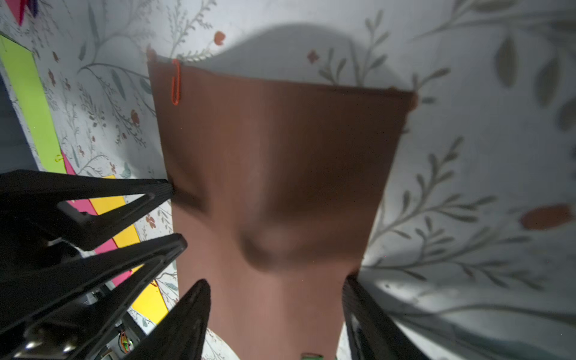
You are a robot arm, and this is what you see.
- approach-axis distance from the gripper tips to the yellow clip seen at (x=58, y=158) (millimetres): 220
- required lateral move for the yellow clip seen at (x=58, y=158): left
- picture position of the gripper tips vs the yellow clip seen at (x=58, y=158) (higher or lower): lower
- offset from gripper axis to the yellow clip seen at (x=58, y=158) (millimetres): left 339; down 26
